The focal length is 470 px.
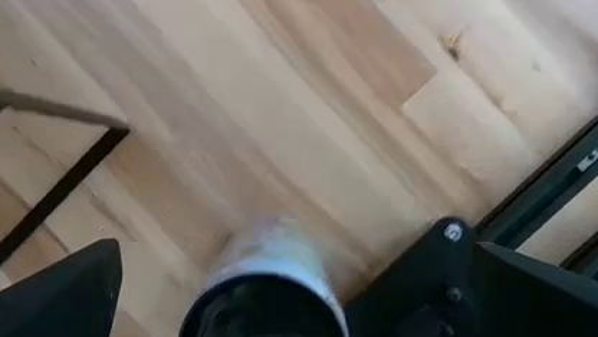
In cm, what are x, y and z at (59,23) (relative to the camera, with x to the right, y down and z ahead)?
(-15.7, -9.5, 29.3)

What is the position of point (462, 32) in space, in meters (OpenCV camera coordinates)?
(0.103, -0.086, 0.306)

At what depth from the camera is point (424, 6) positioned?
0.304m

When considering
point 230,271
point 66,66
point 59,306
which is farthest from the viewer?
point 66,66

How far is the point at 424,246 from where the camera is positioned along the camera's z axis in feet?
0.919

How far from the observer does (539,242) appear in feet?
0.979

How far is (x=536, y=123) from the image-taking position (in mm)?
309

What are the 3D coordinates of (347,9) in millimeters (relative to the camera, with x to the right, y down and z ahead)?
(30, -101, 302)

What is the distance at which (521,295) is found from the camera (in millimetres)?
92

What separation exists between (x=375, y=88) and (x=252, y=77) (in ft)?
0.260

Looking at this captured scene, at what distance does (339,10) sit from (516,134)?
138 mm

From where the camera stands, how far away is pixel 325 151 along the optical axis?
303 mm

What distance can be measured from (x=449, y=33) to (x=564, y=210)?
13.1cm

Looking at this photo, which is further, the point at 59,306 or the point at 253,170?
the point at 253,170

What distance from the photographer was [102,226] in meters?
0.296

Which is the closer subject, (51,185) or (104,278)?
(104,278)

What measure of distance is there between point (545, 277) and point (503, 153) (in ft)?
0.781

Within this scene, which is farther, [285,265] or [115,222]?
[115,222]

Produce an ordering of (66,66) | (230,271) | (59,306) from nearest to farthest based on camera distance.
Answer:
(59,306) < (230,271) < (66,66)

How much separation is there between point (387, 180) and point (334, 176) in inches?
1.35

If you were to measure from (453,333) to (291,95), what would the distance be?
166 millimetres

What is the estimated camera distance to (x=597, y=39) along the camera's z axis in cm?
31.0

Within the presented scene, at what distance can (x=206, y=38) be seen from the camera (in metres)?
0.298
